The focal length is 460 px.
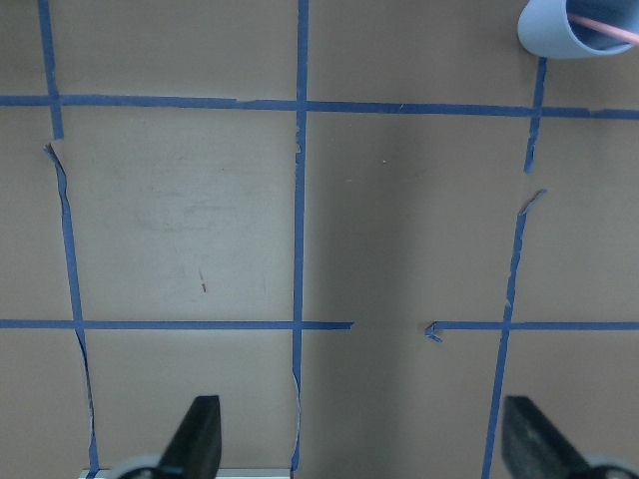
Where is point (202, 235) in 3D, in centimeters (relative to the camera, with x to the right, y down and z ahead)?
(-12.9, -0.4, 49.0)

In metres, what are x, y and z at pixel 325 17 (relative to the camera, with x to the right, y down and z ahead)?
(0.002, -0.211, 0.440)

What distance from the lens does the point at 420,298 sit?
52.0 cm

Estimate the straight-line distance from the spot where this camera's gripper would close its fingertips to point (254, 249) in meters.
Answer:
0.350

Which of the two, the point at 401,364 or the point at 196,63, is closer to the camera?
the point at 196,63

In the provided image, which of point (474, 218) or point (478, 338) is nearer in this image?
point (474, 218)

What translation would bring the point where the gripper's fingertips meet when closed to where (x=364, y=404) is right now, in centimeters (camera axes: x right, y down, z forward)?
(3.7, 14.0, 39.2)

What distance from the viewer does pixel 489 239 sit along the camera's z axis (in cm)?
50.5

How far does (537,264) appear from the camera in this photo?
1.689ft

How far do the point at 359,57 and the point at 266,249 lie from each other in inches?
8.58

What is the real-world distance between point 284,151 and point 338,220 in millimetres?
92

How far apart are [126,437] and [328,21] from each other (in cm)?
51.7

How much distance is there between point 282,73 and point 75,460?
51.2 centimetres

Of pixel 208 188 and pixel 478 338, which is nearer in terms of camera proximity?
pixel 208 188

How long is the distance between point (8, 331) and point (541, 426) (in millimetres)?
563

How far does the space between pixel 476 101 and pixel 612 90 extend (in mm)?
141

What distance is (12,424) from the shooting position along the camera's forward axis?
0.538m

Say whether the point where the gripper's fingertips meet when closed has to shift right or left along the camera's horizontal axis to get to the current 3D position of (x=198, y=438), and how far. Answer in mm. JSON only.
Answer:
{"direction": "left", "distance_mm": 45}

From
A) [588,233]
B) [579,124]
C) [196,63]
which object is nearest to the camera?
[196,63]

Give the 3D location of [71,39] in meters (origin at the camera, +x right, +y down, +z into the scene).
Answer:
(-0.239, -0.189, 0.435)

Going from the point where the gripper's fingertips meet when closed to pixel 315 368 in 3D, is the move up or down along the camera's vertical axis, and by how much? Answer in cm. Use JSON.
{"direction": "down", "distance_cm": 9.3}

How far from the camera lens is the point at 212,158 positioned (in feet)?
1.541

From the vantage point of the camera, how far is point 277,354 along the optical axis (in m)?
0.530

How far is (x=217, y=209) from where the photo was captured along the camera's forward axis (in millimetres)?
483

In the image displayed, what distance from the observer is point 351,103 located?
1.515ft

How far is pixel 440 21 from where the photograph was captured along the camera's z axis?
1.461ft

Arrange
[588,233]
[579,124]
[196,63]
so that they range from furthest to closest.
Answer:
[588,233] > [579,124] > [196,63]
